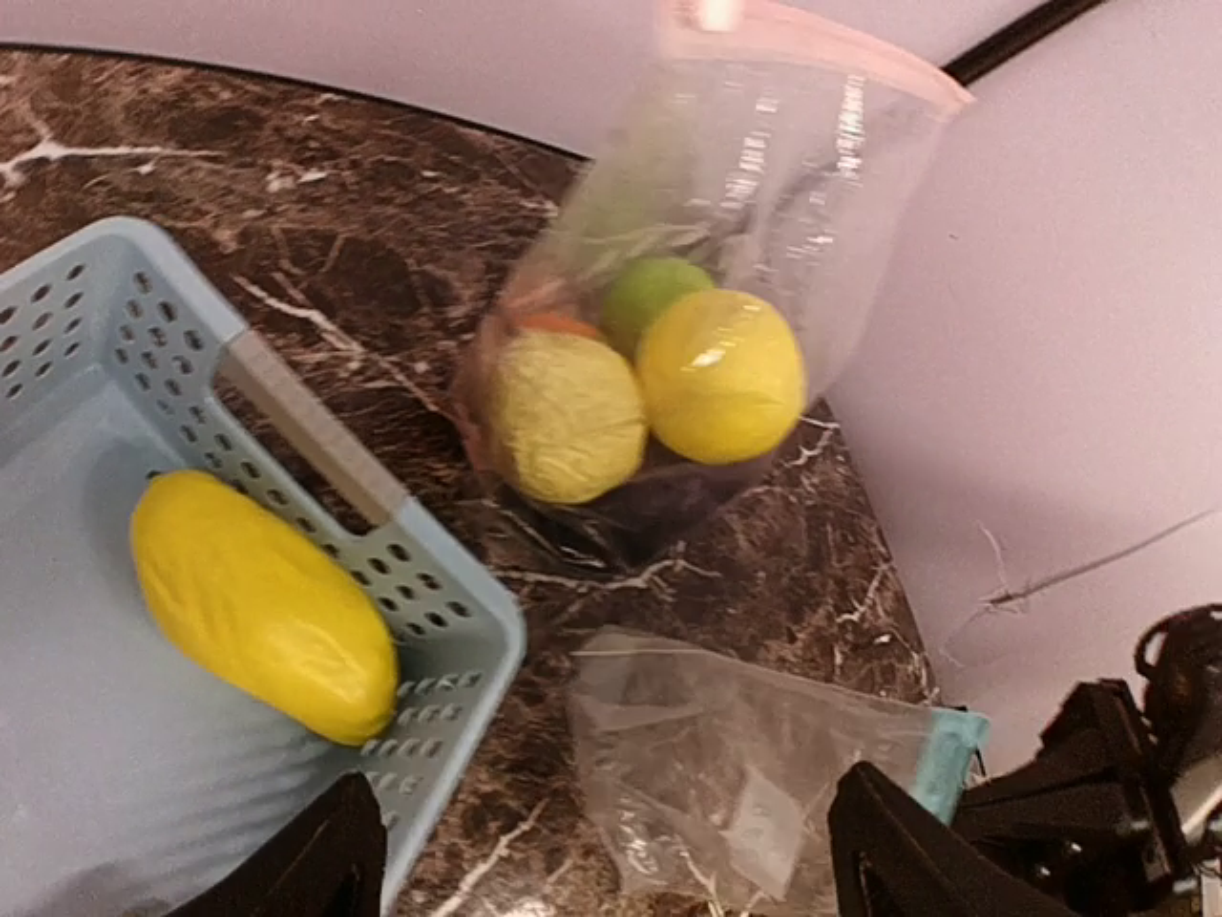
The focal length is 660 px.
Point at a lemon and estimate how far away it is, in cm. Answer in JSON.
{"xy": [718, 358], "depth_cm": 25.9}
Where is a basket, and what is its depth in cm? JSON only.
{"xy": [146, 774], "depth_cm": 17.8}
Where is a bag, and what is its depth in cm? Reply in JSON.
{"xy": [684, 310], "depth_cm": 26.7}
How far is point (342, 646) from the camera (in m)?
0.21
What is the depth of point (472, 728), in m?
0.19
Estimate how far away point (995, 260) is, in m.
0.66
